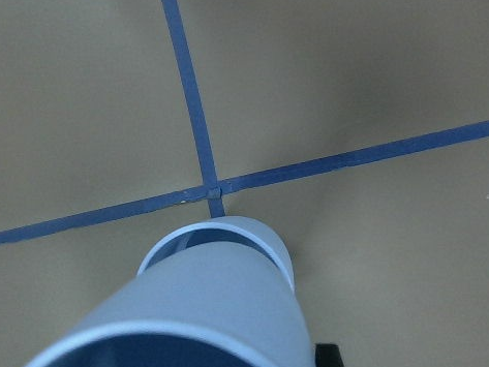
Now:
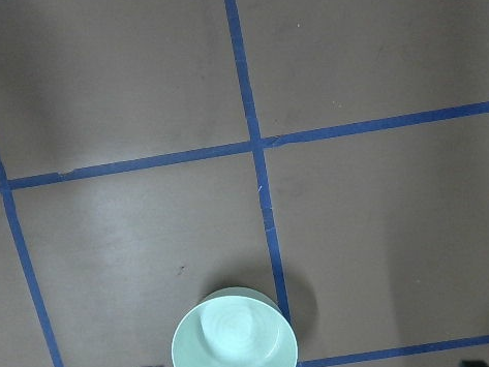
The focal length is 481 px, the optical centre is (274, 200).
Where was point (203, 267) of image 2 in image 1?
out of view
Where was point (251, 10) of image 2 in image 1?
out of view
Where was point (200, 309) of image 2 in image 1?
out of view
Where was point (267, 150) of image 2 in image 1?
out of view
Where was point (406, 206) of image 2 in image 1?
out of view
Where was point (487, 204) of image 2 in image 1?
out of view
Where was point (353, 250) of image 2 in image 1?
out of view
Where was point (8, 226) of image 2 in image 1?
out of view
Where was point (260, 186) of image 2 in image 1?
out of view
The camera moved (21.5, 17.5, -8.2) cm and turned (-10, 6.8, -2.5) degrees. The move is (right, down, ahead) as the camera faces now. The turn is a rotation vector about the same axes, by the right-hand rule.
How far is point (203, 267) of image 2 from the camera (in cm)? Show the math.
Match in image 1: out of view, so can't triangulate
Estimated depth ≈ 47.9 cm
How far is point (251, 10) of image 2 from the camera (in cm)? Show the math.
Match in image 1: out of view, so can't triangulate
Estimated depth ≈ 41.7 cm
